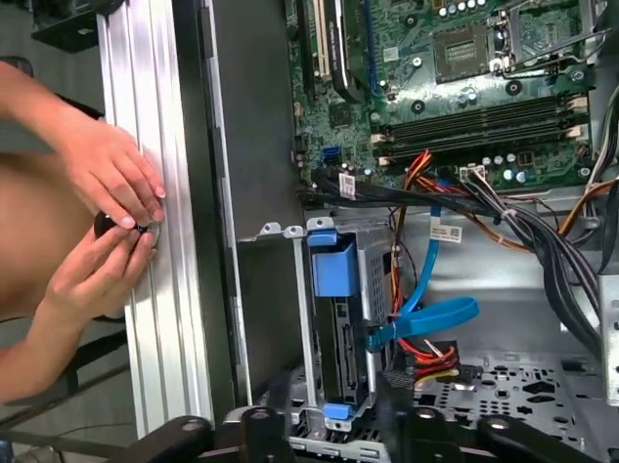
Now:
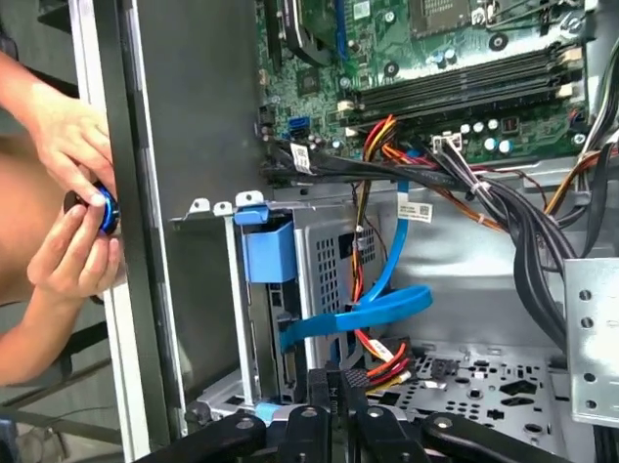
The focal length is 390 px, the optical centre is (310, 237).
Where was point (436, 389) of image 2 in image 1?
[465, 390]
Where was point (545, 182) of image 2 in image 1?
[557, 207]
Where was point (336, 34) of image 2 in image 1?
[369, 75]
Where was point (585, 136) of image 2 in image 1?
[590, 169]
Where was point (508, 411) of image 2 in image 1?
[534, 407]
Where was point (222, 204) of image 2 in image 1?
[293, 228]
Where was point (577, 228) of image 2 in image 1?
[587, 247]
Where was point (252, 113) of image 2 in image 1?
[288, 142]
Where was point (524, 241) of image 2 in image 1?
[551, 260]
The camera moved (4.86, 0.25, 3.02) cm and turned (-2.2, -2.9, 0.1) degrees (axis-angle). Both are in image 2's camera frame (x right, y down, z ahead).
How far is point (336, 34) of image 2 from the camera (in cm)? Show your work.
Same point in image 1: (369, 75)
Lens distortion: small
Without the rotation = (369, 75) rotated by (2.2, 2.9, -0.1) degrees = (390, 55)
Parallax in x = 390 − 336 = 54 px
Pixels from centre = 390 − 310 = 80 px
Depth = (focal length × move right − pixels from centre × move ahead) ÷ parallax = (390 × 4.86 − 80 × 3.02) ÷ 54 = (1895.4 − 241.6) ÷ 54 = 1653.8 ÷ 54 = 30.6 cm
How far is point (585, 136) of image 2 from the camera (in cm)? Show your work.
Same point in image 1: (590, 169)
Lens distortion: small
Without the rotation = (590, 169) rotated by (2.2, 2.9, -0.1) degrees = (623, 150)
Parallax in x = 623 − 585 = 38 px
Pixels from centre = 623 − 310 = 313 px
Depth = (focal length × move right − pixels from centre × move ahead) ÷ parallax = (390 × 4.86 − 313 × 3.02) ÷ 38 = (1895.4 − 945.26) ÷ 38 = 950.14 ÷ 38 = 25.0 cm
